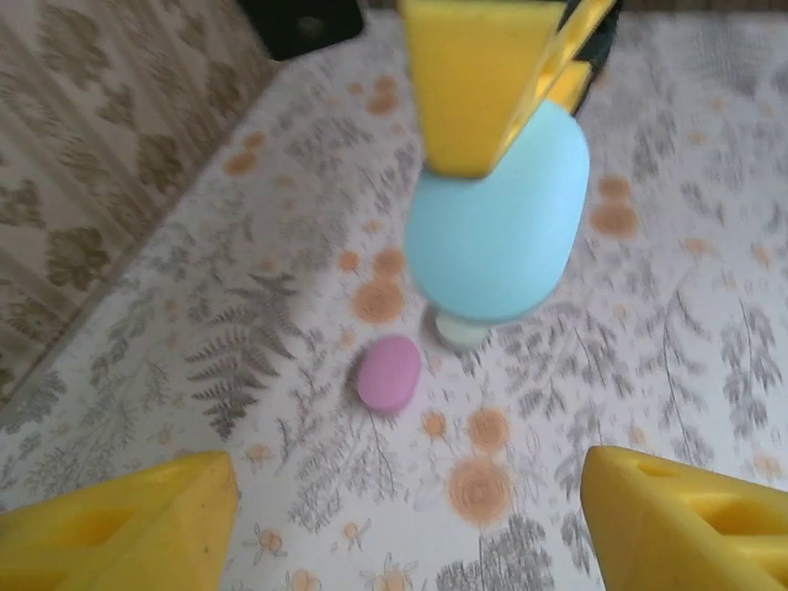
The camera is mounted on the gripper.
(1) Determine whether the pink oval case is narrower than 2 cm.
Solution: No.
